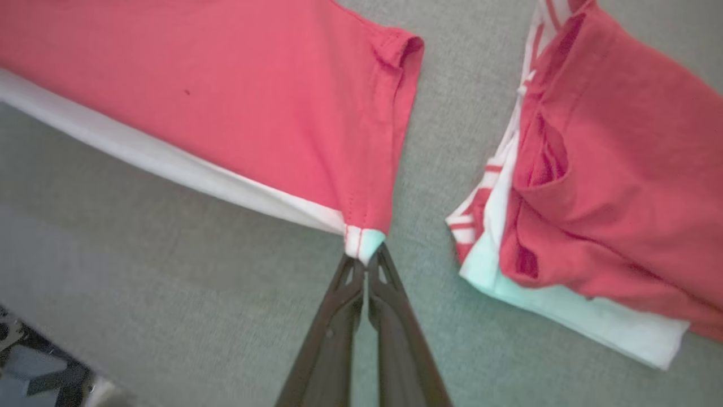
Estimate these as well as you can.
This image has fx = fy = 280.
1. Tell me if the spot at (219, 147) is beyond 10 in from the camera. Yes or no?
no
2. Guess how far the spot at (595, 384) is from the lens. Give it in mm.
144 mm or so.
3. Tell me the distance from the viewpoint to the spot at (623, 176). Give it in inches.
Depth: 5.1 in.
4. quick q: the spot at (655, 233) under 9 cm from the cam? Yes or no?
no
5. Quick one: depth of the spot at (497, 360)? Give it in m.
I'd estimate 0.148 m.
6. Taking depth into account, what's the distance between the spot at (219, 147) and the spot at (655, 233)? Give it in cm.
It's about 21.4 cm.
